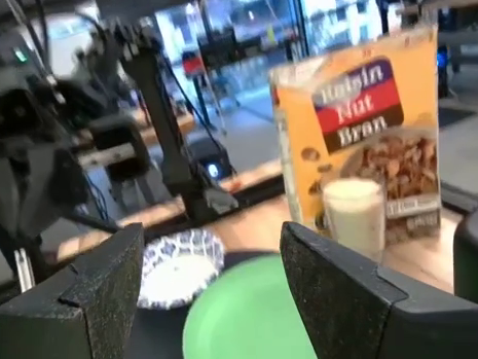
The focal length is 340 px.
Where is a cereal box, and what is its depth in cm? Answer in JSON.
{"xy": [356, 94], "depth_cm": 45.9}
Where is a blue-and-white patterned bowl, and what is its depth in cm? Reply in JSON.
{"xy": [184, 256], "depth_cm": 64.1}
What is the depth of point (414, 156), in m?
0.486
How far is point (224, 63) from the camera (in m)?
4.519
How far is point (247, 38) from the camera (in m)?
4.469
